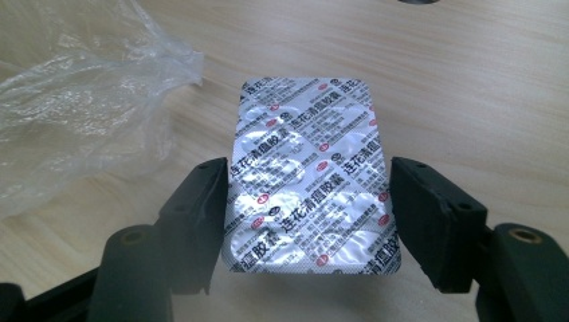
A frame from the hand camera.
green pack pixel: not in view
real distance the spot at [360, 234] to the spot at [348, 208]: 8 mm
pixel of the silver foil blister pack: [305, 121]
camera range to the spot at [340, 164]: 94 mm
